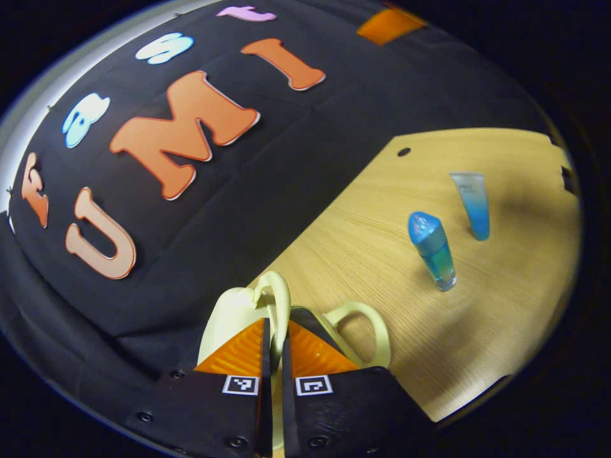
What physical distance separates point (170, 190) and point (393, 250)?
626 millimetres

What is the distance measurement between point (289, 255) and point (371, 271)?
1.094 ft

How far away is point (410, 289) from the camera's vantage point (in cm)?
32.6

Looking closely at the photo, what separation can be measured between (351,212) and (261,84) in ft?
1.818

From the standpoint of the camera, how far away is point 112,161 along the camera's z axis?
0.379m

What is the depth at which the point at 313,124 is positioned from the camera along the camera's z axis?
60.0cm

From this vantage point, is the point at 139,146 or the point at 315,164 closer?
the point at 139,146

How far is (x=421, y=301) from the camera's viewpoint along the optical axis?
0.291m

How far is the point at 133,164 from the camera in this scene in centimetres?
41.8

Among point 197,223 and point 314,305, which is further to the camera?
point 197,223

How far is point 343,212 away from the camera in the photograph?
0.658 metres

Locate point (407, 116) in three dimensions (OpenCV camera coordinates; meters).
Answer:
(0.474, -0.553, 0.686)

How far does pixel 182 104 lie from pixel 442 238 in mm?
702

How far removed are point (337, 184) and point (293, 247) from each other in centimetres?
30.2

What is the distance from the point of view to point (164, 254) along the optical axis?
54.9 cm

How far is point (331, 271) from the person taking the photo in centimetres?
51.1

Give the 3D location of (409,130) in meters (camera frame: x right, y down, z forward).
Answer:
(0.482, -0.491, 0.721)

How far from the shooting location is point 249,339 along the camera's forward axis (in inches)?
3.95

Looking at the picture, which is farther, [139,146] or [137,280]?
[137,280]

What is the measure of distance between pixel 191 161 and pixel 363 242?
1.794 feet

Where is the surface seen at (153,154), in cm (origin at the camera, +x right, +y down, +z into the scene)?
(-43.4, -25.8, 43.7)
